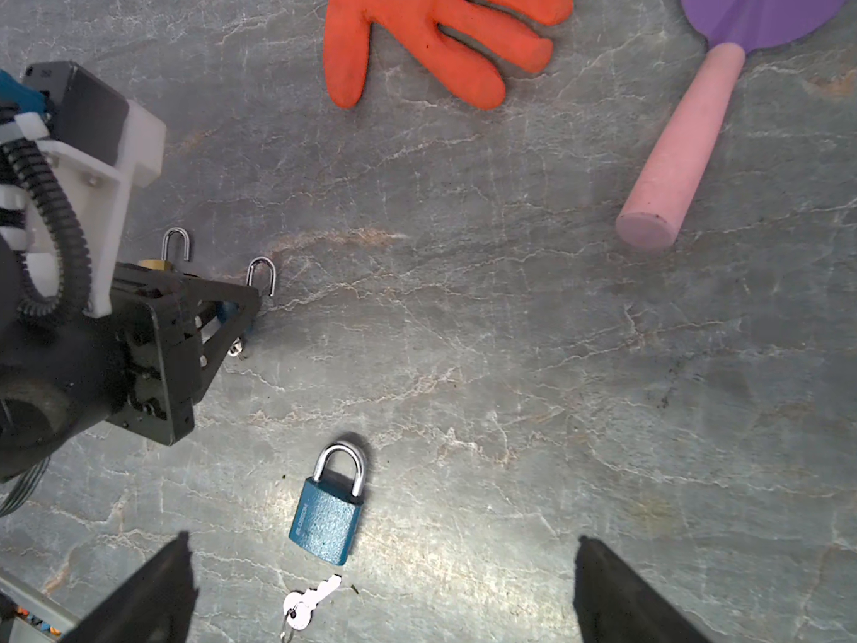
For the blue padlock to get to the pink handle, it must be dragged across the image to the right.
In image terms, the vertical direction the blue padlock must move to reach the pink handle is up.
